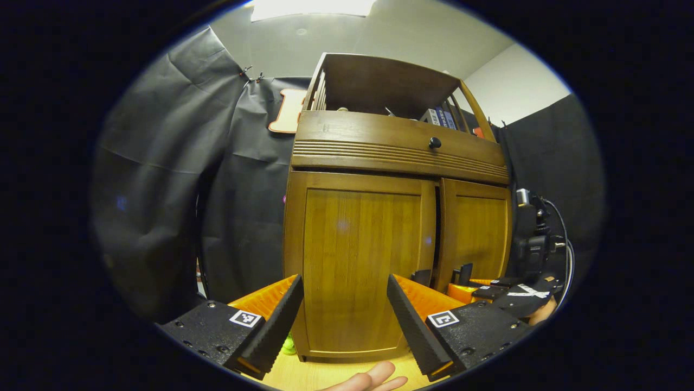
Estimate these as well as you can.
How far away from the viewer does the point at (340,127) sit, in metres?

0.306 metres.

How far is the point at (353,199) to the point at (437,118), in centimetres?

54.2 centimetres.

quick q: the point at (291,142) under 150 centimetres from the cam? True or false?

True.

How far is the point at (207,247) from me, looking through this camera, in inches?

17.0 inches.

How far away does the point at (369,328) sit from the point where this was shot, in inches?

9.8 inches.

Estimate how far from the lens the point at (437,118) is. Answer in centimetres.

52.5 centimetres.

